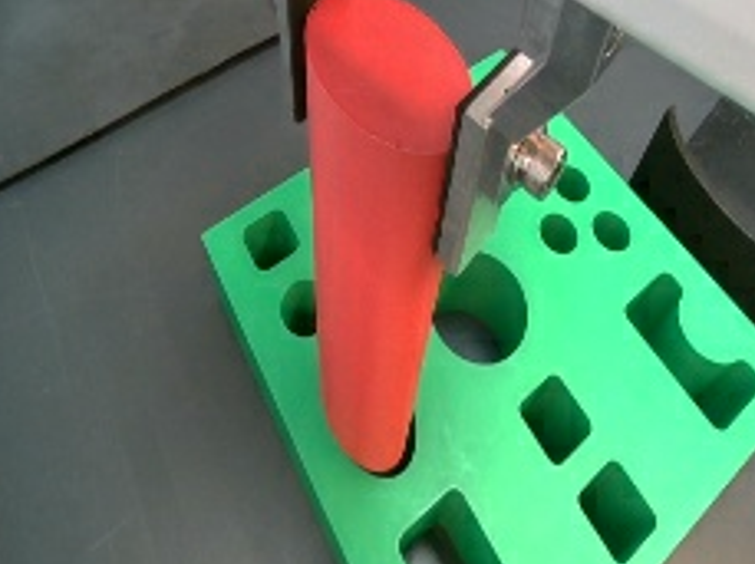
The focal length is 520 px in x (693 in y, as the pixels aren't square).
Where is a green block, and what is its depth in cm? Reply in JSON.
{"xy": [647, 450], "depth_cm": 24.1}
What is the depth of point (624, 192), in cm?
30.6
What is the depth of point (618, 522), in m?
0.252
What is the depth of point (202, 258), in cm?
34.1
